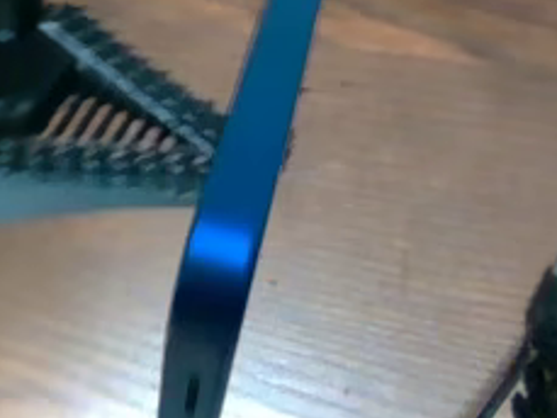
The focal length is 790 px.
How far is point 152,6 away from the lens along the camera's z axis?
0.360 m

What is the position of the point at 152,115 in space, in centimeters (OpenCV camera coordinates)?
(-3.1, -2.3, 18.7)

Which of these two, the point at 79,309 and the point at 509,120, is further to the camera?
the point at 79,309

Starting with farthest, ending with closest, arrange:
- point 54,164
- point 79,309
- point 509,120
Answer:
1. point 79,309
2. point 509,120
3. point 54,164

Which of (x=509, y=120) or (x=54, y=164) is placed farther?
(x=509, y=120)

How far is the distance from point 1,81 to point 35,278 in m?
0.198

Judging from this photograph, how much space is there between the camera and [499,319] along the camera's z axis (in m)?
0.334

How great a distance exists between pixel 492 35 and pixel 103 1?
0.177 m

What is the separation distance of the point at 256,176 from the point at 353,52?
262 mm

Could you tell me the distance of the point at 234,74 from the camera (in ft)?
1.158

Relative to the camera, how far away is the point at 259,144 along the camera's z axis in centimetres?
9.7

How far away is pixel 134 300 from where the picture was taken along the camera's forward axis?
357 millimetres

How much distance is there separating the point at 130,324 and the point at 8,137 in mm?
195

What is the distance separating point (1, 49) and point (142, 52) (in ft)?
0.576

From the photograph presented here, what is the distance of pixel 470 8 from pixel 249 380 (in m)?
0.185

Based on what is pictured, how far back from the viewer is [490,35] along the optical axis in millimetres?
337

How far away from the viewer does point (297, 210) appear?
13.68 inches

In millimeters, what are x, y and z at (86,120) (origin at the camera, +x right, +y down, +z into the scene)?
(-47, -22, 189)

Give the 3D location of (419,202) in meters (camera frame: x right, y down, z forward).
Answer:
(0.058, -0.003, 0.340)

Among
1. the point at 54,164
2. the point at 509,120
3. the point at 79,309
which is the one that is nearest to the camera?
the point at 54,164

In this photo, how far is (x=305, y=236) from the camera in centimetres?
34.6

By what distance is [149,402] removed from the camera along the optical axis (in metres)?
0.355

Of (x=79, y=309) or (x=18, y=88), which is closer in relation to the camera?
(x=18, y=88)
